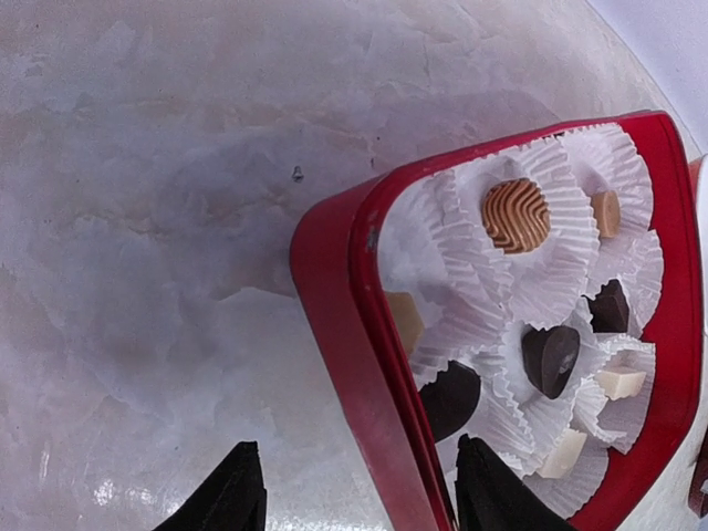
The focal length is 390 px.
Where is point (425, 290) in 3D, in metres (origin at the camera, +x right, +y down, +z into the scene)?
(0.025, 0.009, 0.137)

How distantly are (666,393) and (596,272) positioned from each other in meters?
0.113

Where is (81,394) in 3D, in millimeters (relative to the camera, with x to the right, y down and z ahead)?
(-90, 42, 102)

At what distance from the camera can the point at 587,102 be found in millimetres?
191

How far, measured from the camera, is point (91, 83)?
0.329ft

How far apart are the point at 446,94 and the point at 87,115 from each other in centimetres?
13.8

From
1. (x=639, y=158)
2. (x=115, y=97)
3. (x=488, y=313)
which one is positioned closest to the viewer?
(x=115, y=97)

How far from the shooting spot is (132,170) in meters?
0.108

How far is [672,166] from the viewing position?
0.478 ft

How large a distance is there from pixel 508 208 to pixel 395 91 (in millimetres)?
64

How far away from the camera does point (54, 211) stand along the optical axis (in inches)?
3.88

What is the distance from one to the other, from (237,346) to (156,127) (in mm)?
77

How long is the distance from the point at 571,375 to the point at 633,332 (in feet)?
0.244

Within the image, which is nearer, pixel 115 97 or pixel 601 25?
pixel 115 97

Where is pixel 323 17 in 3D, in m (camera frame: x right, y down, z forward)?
(-0.012, -0.096, 0.130)

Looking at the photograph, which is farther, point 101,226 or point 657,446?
point 657,446

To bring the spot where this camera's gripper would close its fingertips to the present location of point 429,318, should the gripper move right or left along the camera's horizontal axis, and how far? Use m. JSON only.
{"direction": "right", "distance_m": 0.025}

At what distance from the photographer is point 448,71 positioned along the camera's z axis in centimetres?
15.2

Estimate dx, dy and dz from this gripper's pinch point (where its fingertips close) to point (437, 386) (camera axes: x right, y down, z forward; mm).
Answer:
(27, -10, 32)

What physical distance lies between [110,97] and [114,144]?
0.056 ft

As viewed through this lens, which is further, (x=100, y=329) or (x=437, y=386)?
(x=437, y=386)

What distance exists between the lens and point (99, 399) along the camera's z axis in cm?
10.5

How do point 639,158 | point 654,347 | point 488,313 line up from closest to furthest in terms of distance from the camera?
point 488,313
point 639,158
point 654,347

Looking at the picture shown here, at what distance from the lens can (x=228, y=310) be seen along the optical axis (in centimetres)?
12.2

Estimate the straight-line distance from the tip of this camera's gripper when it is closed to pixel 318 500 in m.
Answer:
0.060

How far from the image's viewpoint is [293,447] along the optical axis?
0.131 m

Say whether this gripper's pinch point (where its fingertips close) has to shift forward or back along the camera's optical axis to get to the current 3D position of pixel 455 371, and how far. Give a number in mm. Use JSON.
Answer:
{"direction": "forward", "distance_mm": 34}
